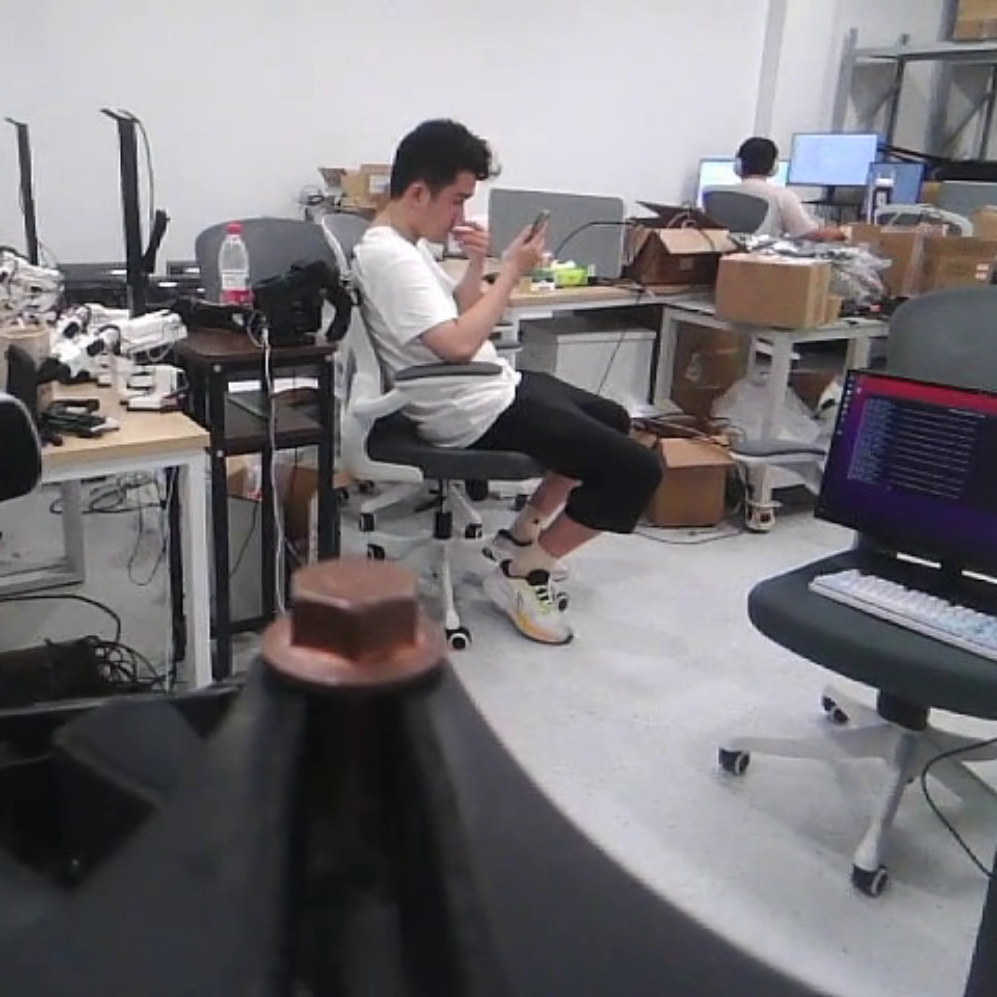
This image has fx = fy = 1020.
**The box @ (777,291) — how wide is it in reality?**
Around 0.195 m.

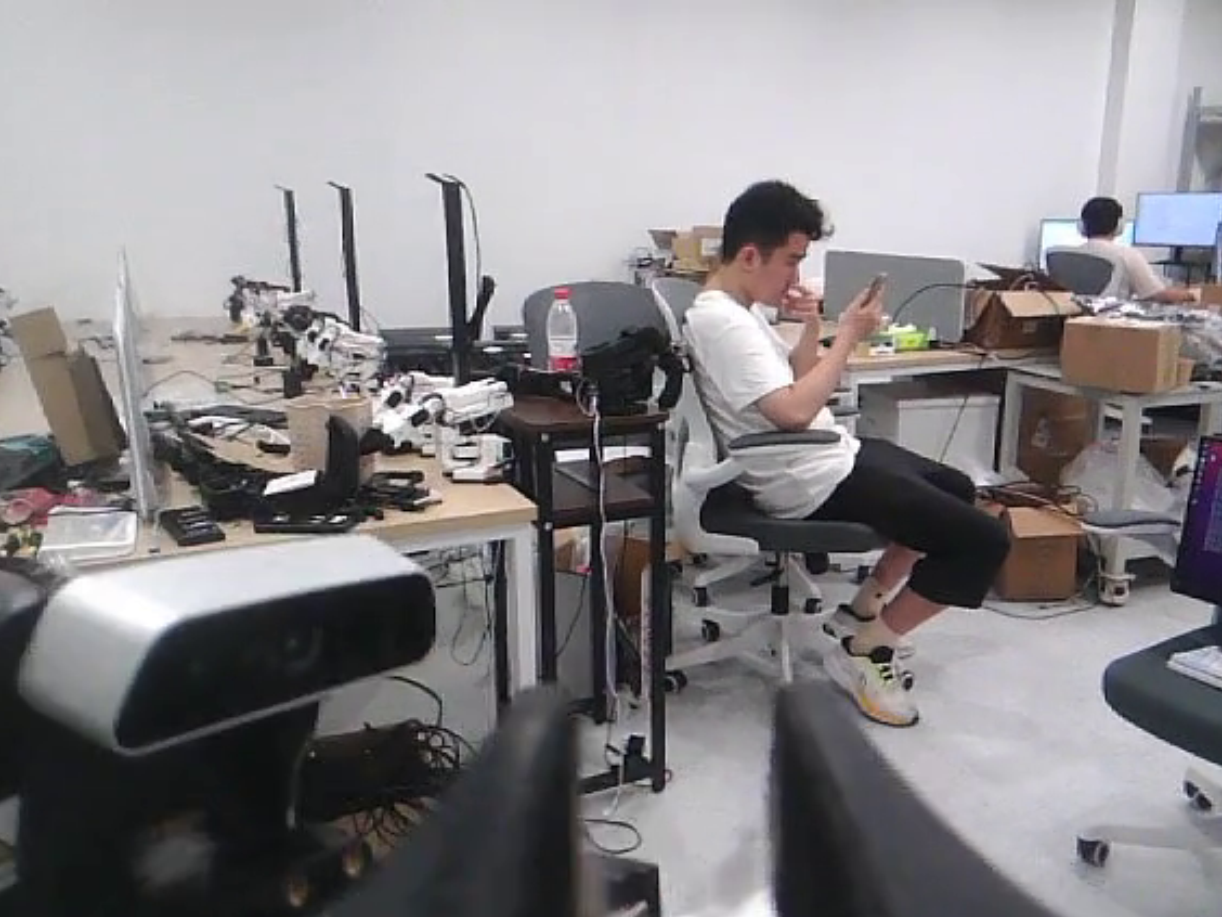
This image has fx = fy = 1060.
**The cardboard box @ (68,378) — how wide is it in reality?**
Around 0.119 m.

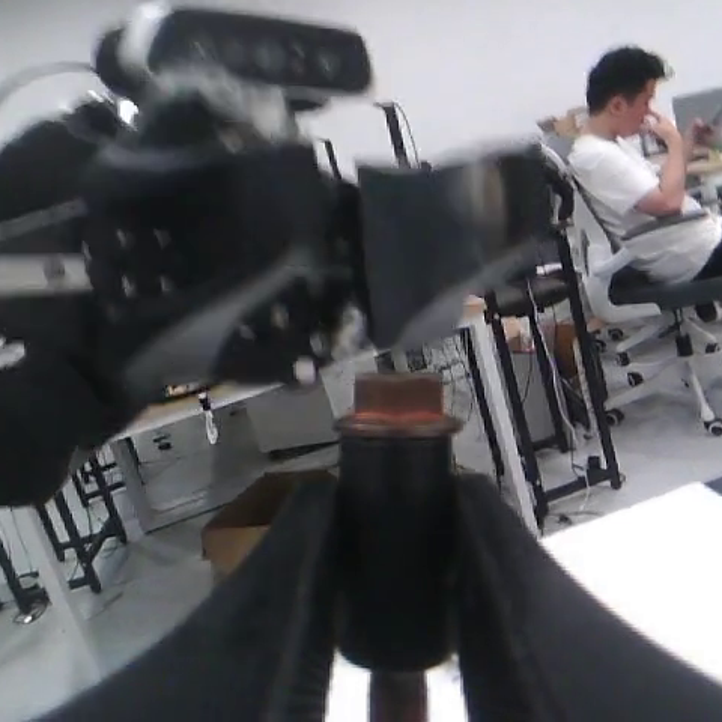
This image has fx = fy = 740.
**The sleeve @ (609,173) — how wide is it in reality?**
Around 0.153 m.

